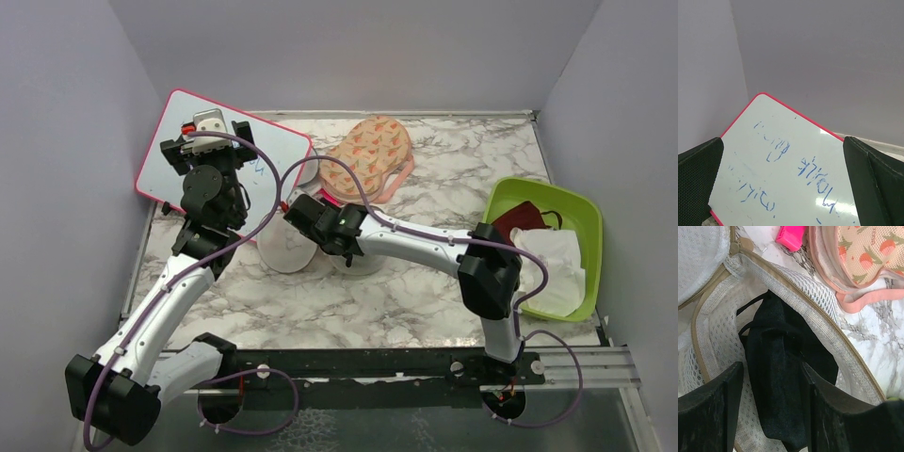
1. How far must I translate sideways so my jaws align with the laundry bag at (714, 329)? Reply in plain English.
Roughly 1.6in to the left.
2. i need the depth for the laundry bag at (714, 329)
Reply in plain English.
It's about 5.8in away.
